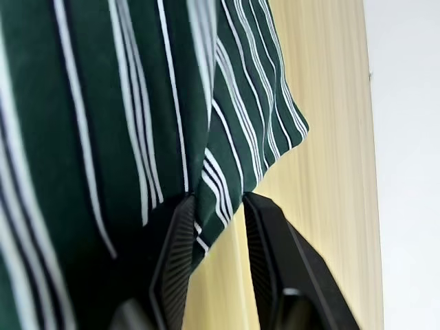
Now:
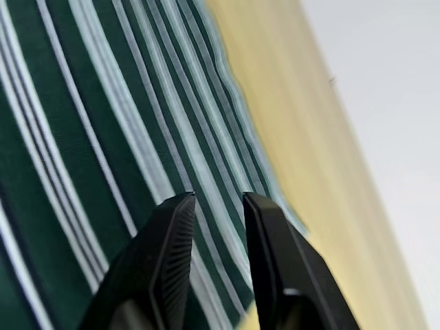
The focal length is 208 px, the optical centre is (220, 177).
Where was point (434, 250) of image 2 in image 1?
[418, 269]
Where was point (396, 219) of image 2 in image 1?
[391, 231]
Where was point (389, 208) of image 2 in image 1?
[388, 219]
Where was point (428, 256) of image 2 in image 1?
[410, 273]
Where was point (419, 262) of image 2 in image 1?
[400, 276]
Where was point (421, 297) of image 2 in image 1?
[391, 309]
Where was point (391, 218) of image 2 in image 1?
[387, 229]
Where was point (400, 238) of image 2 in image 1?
[389, 250]
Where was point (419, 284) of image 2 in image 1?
[392, 297]
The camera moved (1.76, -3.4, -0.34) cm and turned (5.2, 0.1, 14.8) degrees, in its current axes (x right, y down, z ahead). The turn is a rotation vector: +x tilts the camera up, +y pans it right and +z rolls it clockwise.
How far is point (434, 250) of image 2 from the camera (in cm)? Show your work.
Same point in image 1: (418, 269)
Lens distortion: too large to triangulate
Estimated depth ≈ 46.1 cm
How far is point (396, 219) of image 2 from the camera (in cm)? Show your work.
Same point in image 1: (391, 231)
Lens distortion: small
Corrected for the turn = (391, 231) rotated by (-5.2, -0.1, -14.8) degrees = (404, 205)
Parallax in y = 205 - 219 = -14 px
Pixels from centre = 205 - 177 = 28 px
Depth = (focal length · move down - pixels from centre · move ahead) / parallax = (208 · (-3.4) - 28 · (-0.34)) / (-14) = (-707.2 - (-9.52)) / (-14) = -697.68 / (-14) = 49.8 cm
